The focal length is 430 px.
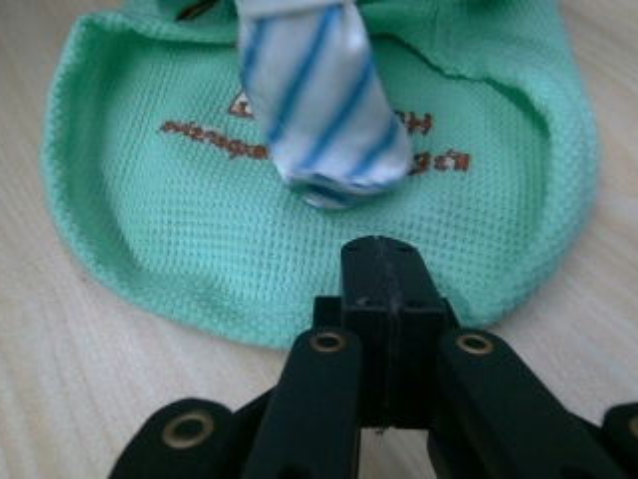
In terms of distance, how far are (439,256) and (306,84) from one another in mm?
55

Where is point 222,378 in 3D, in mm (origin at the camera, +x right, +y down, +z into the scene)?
(-25, 36, 113)

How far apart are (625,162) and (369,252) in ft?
0.29

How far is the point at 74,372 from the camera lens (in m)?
0.12

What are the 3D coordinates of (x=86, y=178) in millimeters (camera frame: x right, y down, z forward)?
(-75, -20, 141)

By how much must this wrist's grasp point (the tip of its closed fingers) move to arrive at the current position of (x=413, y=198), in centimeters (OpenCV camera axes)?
(1.4, -1.8, 0.7)

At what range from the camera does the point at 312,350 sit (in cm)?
6.6

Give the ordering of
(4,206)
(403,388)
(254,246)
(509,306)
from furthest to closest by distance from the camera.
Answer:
(4,206)
(254,246)
(509,306)
(403,388)

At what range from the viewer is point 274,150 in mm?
122

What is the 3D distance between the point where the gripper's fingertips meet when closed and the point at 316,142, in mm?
36

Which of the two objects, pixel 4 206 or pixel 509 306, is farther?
pixel 4 206

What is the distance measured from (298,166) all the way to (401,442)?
0.241 ft

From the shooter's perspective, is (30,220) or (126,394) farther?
(30,220)

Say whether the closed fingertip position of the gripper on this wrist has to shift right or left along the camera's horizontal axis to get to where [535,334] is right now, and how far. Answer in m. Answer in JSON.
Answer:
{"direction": "right", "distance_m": 0.042}

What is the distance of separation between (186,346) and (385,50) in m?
0.12

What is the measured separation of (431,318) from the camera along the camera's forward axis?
0.227 feet

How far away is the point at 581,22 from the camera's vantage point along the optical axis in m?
0.15

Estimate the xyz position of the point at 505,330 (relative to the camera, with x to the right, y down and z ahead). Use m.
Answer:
(0.044, 0.021, 0.101)

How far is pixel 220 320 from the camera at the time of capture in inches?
4.60

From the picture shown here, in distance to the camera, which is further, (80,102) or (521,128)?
(80,102)

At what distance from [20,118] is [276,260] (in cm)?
11.9

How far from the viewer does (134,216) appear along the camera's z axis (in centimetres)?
13.6

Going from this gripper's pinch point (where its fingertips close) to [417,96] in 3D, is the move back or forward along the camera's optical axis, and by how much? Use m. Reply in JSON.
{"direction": "forward", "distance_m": 0.029}

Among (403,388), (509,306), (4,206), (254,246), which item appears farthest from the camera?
(4,206)

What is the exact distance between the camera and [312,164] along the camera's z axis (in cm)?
11.9

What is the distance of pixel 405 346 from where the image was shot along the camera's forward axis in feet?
0.23
